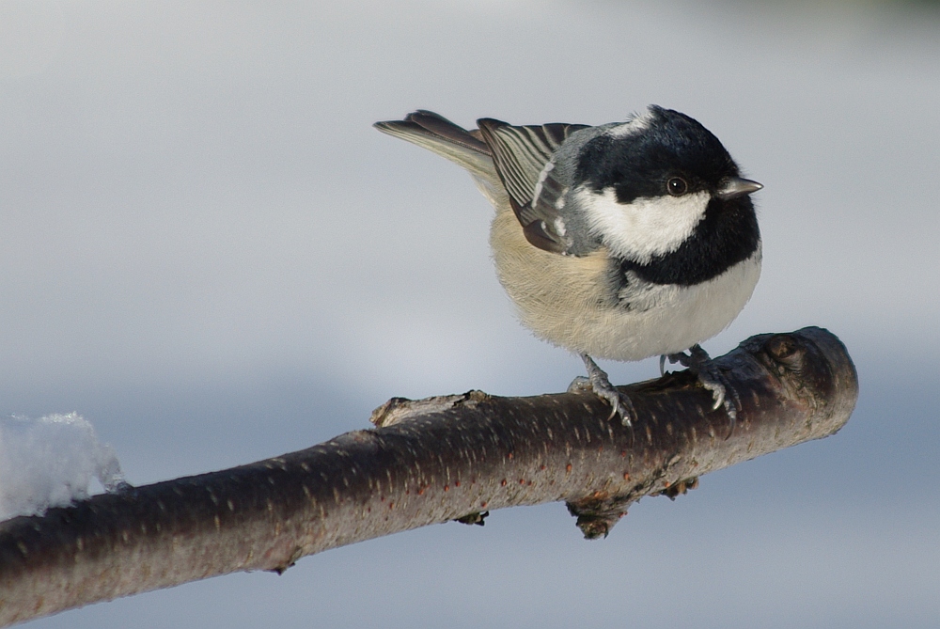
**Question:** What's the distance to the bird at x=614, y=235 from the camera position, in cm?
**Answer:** 30.1 centimetres

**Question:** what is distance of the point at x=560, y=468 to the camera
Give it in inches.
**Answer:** 10.8 inches

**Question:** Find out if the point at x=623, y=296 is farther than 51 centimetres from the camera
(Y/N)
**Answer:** N

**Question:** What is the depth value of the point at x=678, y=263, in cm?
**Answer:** 29.3 centimetres

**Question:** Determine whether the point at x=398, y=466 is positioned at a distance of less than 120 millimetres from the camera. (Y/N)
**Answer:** N

